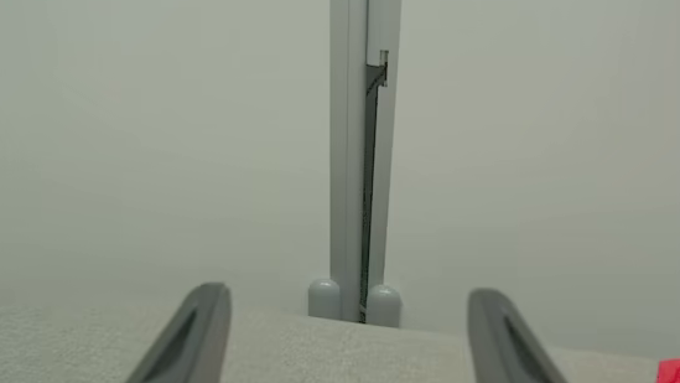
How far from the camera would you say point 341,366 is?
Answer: Approximately 13.7 inches.
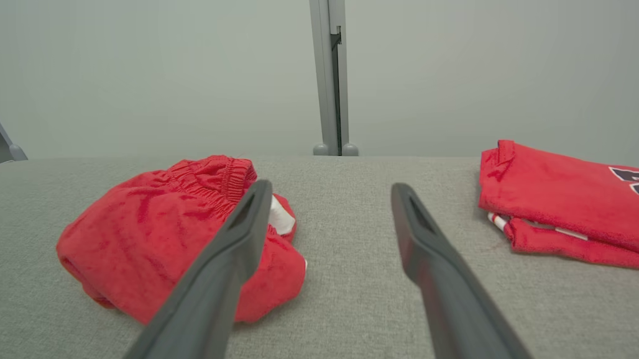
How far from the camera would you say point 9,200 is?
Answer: Approximately 15.6 inches.
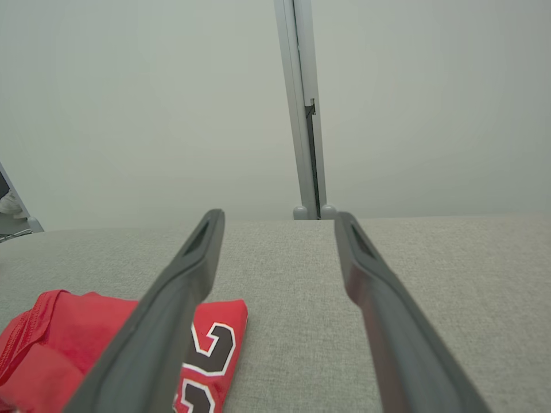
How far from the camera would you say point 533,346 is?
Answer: Approximately 7.6 inches.
